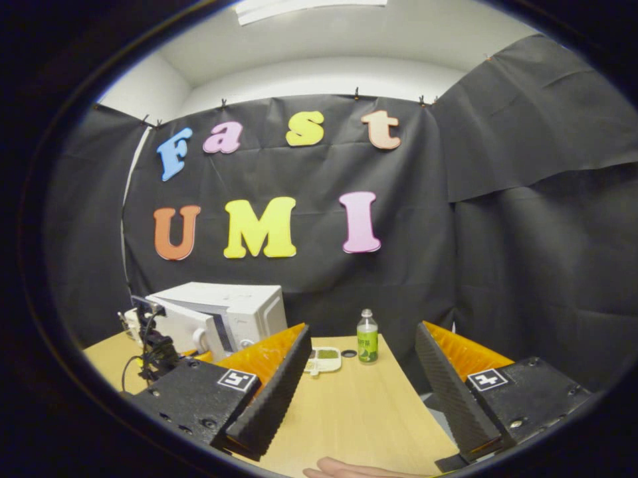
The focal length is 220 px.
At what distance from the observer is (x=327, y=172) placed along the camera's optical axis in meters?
0.956

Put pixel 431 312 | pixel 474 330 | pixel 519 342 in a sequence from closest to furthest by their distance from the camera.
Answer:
1. pixel 519 342
2. pixel 474 330
3. pixel 431 312

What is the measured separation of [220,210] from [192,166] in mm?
358

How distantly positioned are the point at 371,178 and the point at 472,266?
63.2cm

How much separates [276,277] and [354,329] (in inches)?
17.41

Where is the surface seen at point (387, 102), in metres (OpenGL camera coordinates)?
(0.350, 0.914, -0.951)

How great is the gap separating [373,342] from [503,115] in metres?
1.011

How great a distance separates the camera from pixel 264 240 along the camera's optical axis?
968mm

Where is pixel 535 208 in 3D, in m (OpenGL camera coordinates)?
(0.618, 0.110, -0.365)

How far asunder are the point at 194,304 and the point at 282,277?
0.459 meters

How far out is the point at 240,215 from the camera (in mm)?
980

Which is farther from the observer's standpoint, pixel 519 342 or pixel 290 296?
pixel 290 296

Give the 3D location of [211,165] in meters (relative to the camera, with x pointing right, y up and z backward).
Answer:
(-0.600, 0.443, -0.986)

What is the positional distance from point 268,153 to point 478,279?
1.155 metres

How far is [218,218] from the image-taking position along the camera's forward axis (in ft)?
3.202

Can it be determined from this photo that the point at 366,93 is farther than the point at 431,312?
Yes

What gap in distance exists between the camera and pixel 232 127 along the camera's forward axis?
982 mm

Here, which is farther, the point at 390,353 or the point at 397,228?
the point at 397,228

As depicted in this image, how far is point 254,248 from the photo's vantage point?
3.160 feet

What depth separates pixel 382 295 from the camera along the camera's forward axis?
87.8cm

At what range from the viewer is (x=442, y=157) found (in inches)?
33.95

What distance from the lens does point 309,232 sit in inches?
37.18

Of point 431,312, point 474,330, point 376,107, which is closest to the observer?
point 474,330
